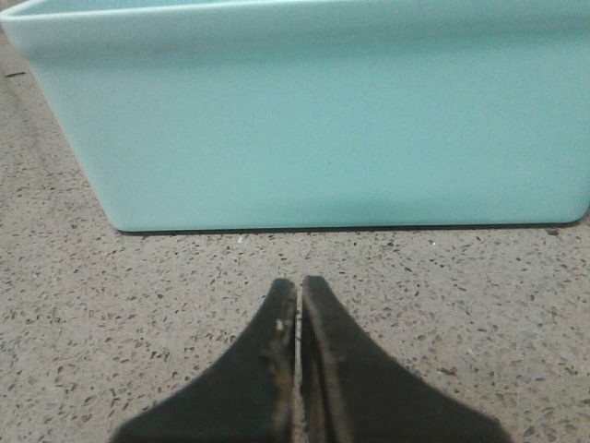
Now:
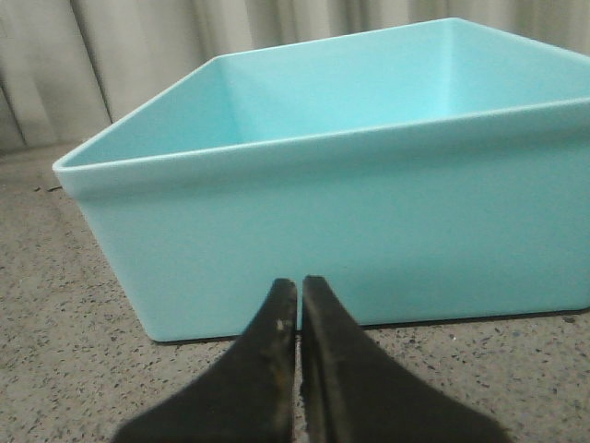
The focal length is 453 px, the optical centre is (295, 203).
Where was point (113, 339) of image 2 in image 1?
[74, 226]
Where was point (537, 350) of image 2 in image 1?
[518, 259]
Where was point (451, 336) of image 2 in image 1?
[430, 241]
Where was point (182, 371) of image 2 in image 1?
[148, 261]
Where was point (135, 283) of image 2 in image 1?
[96, 164]
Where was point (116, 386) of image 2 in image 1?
[75, 271]
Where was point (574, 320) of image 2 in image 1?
[558, 233]
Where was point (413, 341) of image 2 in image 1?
[391, 244]
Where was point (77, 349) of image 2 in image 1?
[34, 234]
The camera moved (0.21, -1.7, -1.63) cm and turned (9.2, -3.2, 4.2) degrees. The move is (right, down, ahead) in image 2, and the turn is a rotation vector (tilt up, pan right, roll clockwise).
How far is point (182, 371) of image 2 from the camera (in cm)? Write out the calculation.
Match in image 1: (148, 261)
Lens distortion: small
With the camera's turn undone = (148, 261) rotated by (-9.2, 3.2, -4.2) degrees = (178, 346)
Disparity in y = 346 - 371 = -25 px
Pixels from centre = 346 - 203 = 143 px
Depth = (focal length * move down - pixels from centre * move ahead) / disparity = (453 * (-1.7) - 143 * (-1.63)) / (-25) = (-770.1 - (-233.09)) / (-25) = -537.01 / (-25) = 21.5 cm
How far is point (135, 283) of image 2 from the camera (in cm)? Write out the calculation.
Match in image 1: (96, 164)
Lens distortion: small
With the camera's turn undone = (96, 164) rotated by (-9.2, 3.2, -4.2) degrees = (126, 250)
Disparity in y = 250 - 283 = -33 px
Pixels from centre = 250 - 203 = 47 px
Depth = (focal length * move down - pixels from centre * move ahead) / disparity = (453 * (-1.7) - 47 * (-1.63)) / (-33) = (-770.1 - (-76.61)) / (-33) = -693.49 / (-33) = 21.0 cm
